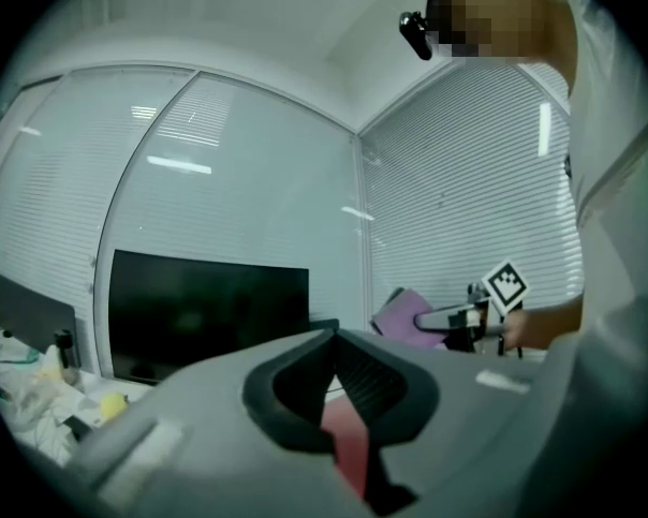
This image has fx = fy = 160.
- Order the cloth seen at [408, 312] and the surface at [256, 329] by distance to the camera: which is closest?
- The cloth seen at [408, 312]
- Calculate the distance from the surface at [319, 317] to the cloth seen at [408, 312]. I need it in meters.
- 0.612 m
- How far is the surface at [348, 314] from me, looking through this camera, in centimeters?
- 90.5 cm
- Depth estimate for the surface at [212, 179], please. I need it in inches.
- 23.5 in
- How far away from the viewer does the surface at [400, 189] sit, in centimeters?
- 84.3 cm
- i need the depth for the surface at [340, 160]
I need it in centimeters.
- 103.6 cm
